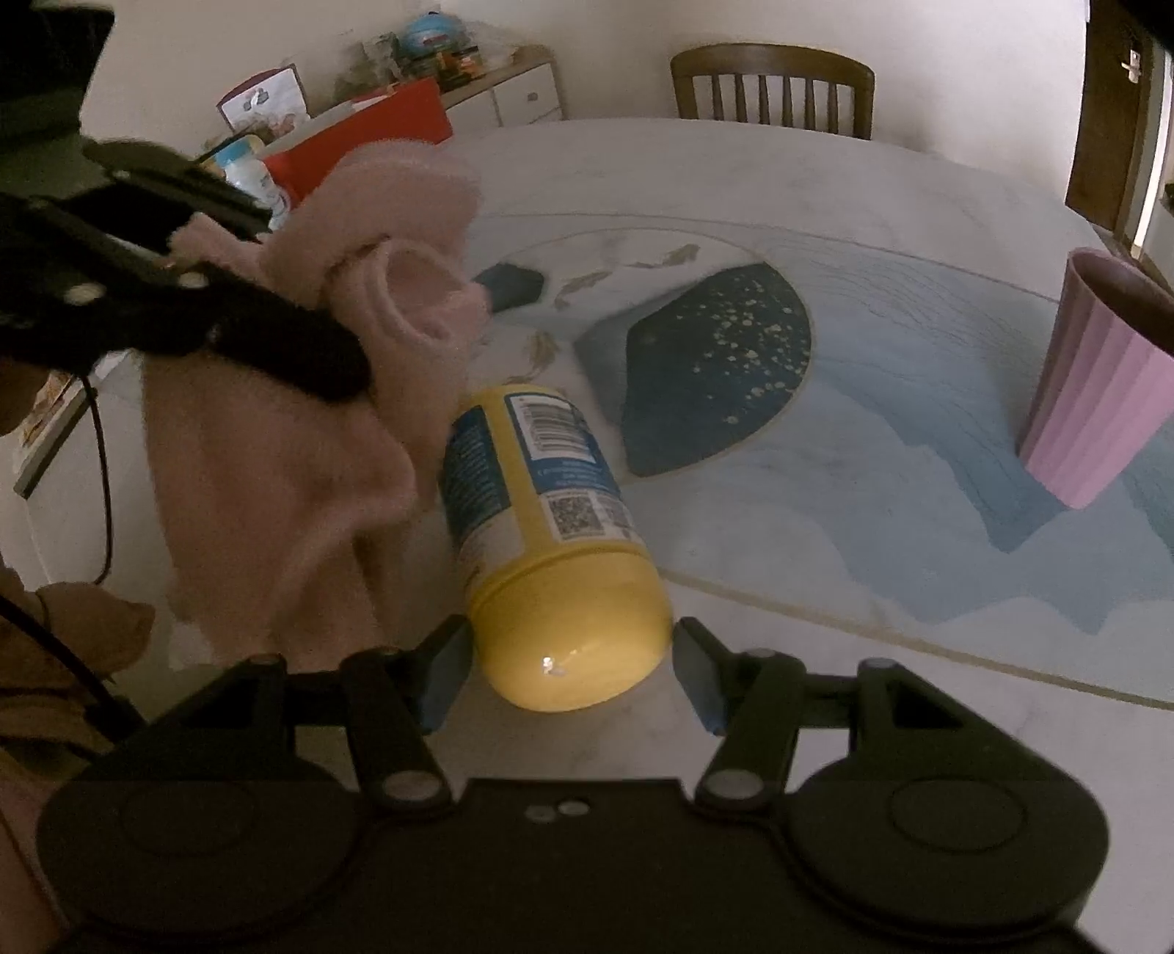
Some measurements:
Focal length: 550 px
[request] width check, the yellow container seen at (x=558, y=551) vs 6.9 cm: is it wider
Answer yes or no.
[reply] No
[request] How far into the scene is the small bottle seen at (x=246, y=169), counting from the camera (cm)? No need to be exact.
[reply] It's roughly 43 cm from the lens.
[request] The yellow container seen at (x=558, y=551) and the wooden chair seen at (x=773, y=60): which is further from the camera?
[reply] It's the wooden chair.
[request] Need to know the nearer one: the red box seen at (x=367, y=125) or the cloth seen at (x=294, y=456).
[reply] Closer: the cloth
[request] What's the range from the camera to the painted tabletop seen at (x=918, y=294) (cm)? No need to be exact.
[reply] Somewhere near 29 cm.
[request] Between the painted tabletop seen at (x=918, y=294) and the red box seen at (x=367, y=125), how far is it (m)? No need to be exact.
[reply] Approximately 0.69 m.
